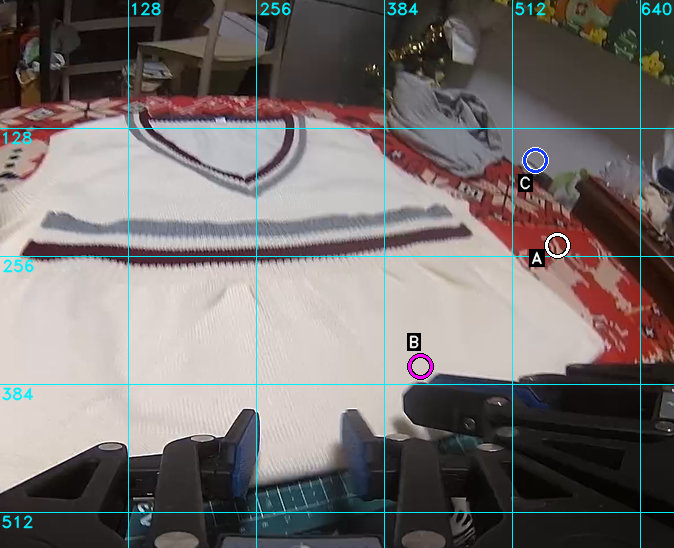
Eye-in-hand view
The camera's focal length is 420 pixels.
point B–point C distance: 1.31 m
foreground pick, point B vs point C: point B
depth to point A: 0.44 m
